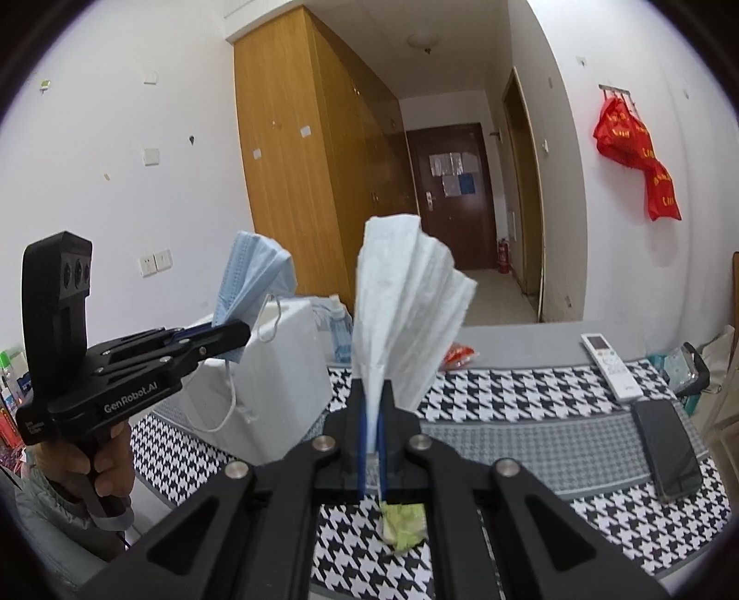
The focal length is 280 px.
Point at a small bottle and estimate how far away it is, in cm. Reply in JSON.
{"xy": [340, 317], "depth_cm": 50.6}
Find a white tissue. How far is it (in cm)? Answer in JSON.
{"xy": [411, 303], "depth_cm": 12.7}
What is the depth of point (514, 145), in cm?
205.1
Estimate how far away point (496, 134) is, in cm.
267.4
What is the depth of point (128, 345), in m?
0.15
